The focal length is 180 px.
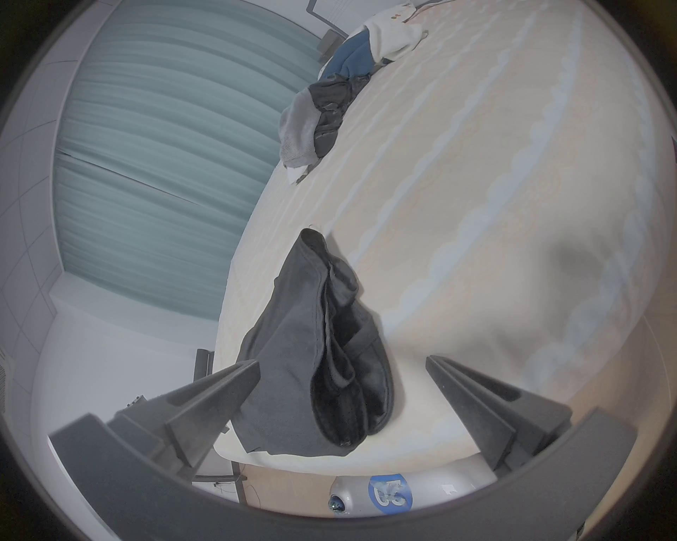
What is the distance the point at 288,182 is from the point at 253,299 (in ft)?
1.225

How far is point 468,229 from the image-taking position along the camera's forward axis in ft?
0.310

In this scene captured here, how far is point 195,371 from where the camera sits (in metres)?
1.683

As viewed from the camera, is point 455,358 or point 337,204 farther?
point 337,204

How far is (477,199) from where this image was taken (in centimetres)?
9.2

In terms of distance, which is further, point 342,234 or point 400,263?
point 342,234

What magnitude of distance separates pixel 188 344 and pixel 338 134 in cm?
271.3

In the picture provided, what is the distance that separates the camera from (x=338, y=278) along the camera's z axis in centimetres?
16.2

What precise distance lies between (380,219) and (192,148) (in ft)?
5.741

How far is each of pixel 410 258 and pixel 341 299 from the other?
63mm

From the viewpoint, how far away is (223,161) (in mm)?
1201

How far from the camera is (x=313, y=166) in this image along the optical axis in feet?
1.237

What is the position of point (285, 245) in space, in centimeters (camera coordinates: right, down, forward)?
(-10.5, -5.0, 35.3)

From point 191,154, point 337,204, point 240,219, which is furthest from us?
point 240,219

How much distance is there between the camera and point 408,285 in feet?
0.391

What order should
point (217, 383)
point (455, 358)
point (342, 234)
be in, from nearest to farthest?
point (217, 383) < point (455, 358) < point (342, 234)

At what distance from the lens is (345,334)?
0.452 feet

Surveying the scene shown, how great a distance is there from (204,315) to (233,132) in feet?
7.403

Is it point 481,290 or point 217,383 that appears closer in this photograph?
point 217,383

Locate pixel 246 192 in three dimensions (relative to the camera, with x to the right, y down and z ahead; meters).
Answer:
(-0.803, -0.687, 1.434)

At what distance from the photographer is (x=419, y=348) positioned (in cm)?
10.0

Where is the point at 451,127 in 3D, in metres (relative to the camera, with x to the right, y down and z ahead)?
(0.099, -0.126, 0.118)

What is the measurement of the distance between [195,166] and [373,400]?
6.034 feet
